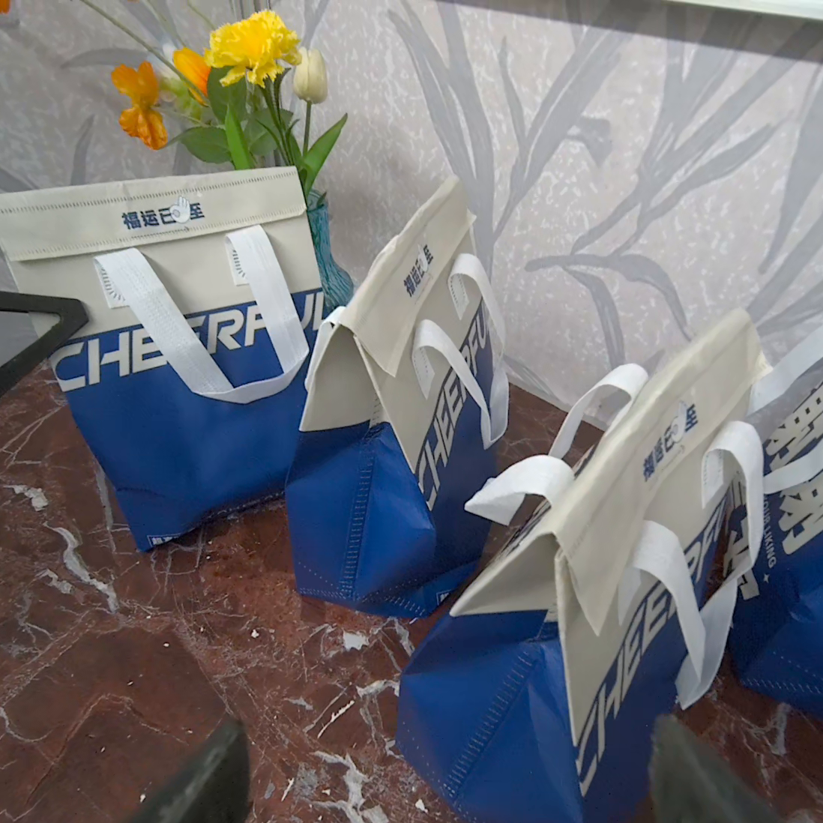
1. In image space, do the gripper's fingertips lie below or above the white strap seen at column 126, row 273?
below
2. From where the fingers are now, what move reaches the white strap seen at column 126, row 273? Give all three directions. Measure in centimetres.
left: 21.6, then up: 3.8, then forward: 28.5
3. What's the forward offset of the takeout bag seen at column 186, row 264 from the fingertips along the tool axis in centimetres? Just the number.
30.5
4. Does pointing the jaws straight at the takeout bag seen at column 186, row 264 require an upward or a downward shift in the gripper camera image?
up
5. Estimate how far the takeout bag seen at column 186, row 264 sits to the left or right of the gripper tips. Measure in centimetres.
left: 18.4
